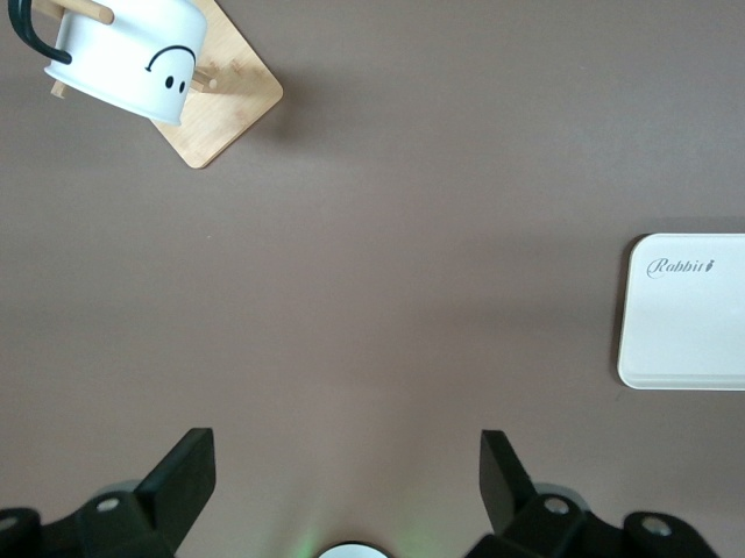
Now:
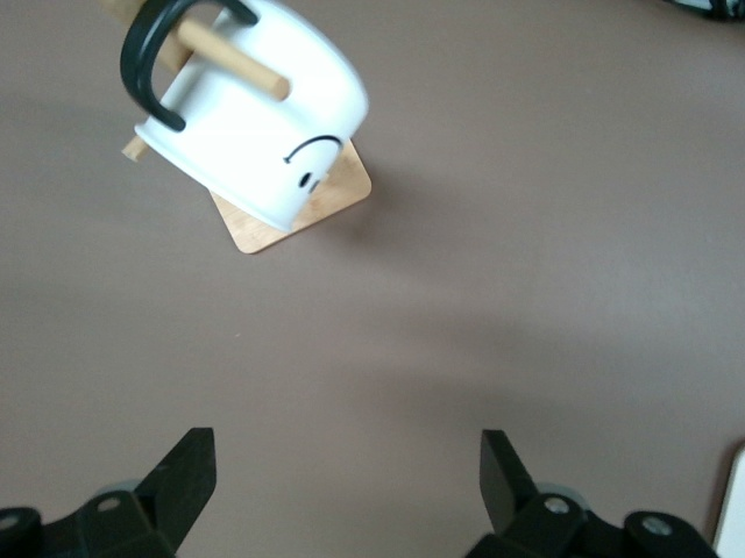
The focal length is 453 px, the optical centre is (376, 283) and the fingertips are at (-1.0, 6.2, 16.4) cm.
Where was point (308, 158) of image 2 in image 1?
[165, 65]
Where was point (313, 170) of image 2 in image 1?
[173, 73]
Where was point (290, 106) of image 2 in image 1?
[131, 27]
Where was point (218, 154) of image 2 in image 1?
[99, 74]
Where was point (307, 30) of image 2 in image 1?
out of view
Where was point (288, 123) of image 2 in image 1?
[135, 42]
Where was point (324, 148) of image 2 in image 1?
[175, 55]
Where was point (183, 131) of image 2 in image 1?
[71, 63]
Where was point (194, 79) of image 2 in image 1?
[69, 24]
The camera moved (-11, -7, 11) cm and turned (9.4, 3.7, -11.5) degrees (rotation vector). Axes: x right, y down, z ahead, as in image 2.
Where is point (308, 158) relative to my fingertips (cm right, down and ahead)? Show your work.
Match in image 1: (165, 65)
Lens distortion: small
With the camera's turn undone = (165, 65) rotated by (-9.4, -3.7, 11.5) degrees = (184, 107)
Shift in x = 184 - 308 = -124 px
Pixels from centre = 184 - 376 = -192 px
Depth = (focal length × move right - pixels from centre × move ahead) / shift = (453 × (-11) - (-192) × 11) / (-124) = (-4983 - (-2112)) / (-124) = -2871 / (-124) = 23.2 cm
Right of the camera = (x - centre x) × depth / focal length = (308 - 376) × 23.2 / 453 = -3.5 cm
Down from the camera = (y - centre y) × depth / focal length = (158 - 283) × 23.2 / 453 = -6.4 cm
Offset = (right, down, depth) - fingertips = (-3.5, -6.4, 23.2) - (-1.0, 6.2, 16.4) = (-2.5, -12.6, 6.8) cm
Is that point where the fingertips would close? no
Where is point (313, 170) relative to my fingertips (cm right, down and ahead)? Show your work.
Match in image 1: (173, 73)
Lens distortion: small
With the camera's turn undone = (173, 73) rotated by (-9.4, -3.7, 11.5) degrees = (189, 116)
Shift in x = 189 - 313 = -124 px
Pixels from centre = 189 - 376 = -187 px
Depth = (focal length × move right - pixels from centre × move ahead) / shift = (453 × (-11) - (-187) × 11) / (-124) = (-4983 - (-2057)) / (-124) = -2926 / (-124) = 23.6 cm
Right of the camera = (x - centre x) × depth / focal length = (313 - 376) × 23.6 / 453 = -3.3 cm
Down from the camera = (y - centre y) × depth / focal length = (170 - 283) × 23.6 / 453 = -5.9 cm
Offset = (right, down, depth) - fingertips = (-3.3, -5.9, 23.6) - (-1.0, 6.2, 16.4) = (-2.3, -12.1, 7.2) cm
Is that point where the fingertips would close? no
